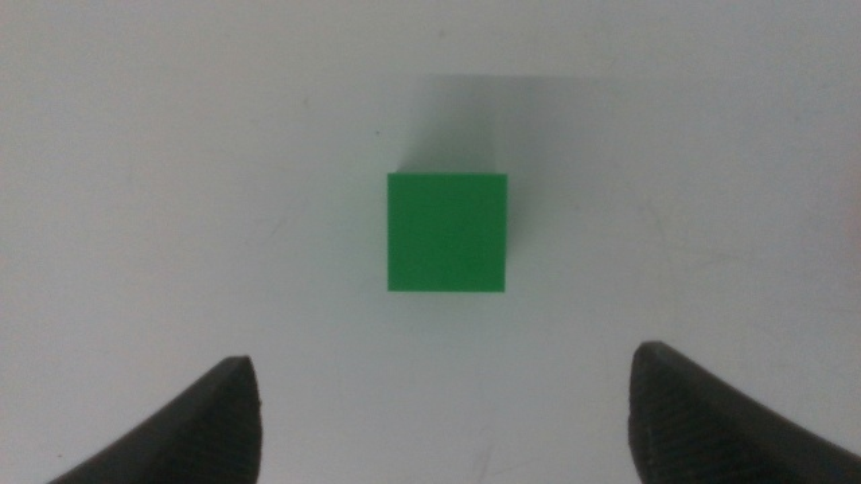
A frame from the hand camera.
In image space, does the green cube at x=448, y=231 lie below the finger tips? No.
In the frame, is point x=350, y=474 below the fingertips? Yes.
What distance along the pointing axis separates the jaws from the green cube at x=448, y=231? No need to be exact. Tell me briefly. The axial distance from the jaws to the green cube at x=448, y=231 is 0.13 m.
